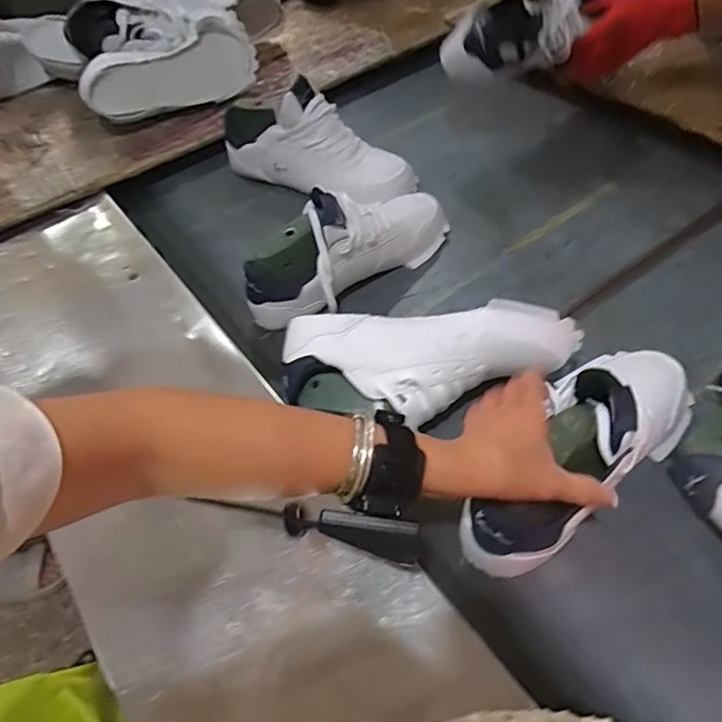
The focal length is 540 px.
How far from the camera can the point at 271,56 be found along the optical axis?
1.01 meters

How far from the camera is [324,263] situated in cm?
61.9

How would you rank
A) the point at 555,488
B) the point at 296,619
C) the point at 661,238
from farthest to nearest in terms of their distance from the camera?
the point at 661,238
the point at 296,619
the point at 555,488

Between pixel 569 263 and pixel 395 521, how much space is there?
0.48 meters

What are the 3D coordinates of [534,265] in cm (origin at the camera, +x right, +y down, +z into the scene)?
(22.6, -12.4, 70.6)

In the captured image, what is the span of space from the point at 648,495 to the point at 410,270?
38.0 cm

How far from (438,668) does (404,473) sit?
16.4cm

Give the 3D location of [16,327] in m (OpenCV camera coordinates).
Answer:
(-0.421, -0.041, 0.653)

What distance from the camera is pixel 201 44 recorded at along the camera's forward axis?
86.6cm

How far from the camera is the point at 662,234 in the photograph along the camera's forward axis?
72.7 cm

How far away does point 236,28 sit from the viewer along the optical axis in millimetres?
885

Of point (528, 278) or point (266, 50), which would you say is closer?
point (528, 278)

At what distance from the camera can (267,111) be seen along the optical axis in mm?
772

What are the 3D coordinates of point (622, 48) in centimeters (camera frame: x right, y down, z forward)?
(37.8, -45.1, 78.9)

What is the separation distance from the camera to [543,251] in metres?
0.71

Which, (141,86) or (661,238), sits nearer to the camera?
(661,238)

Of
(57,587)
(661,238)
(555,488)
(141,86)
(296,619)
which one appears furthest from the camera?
(57,587)

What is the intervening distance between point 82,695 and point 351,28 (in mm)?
1121

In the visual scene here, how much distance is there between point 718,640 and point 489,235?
513mm

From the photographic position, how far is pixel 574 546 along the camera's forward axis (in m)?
0.48

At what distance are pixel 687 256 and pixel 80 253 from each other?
2.637 feet

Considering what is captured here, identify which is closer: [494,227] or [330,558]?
[330,558]

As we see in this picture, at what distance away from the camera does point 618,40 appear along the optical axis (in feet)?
2.55
